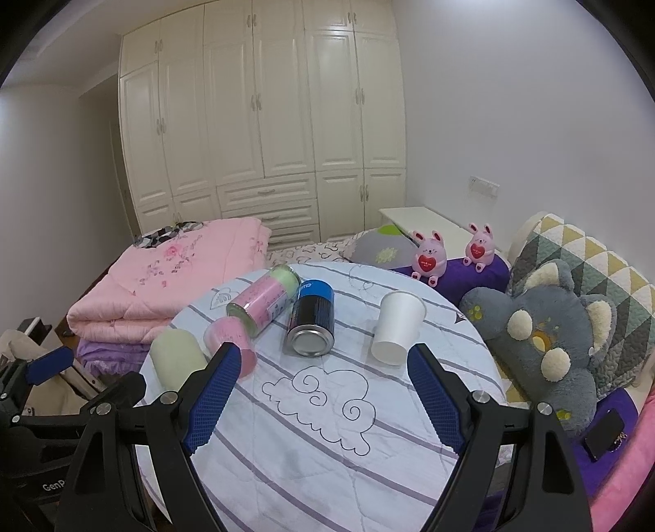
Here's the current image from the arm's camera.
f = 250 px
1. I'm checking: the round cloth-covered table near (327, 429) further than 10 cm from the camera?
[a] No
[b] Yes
[b]
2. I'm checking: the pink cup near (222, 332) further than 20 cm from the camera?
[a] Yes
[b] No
[a]
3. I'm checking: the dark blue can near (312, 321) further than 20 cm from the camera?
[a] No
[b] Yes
[b]
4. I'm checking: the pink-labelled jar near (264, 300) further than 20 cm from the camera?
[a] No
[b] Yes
[b]
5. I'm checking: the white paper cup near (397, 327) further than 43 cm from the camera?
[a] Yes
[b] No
[b]
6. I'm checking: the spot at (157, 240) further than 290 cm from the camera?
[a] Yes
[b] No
[b]
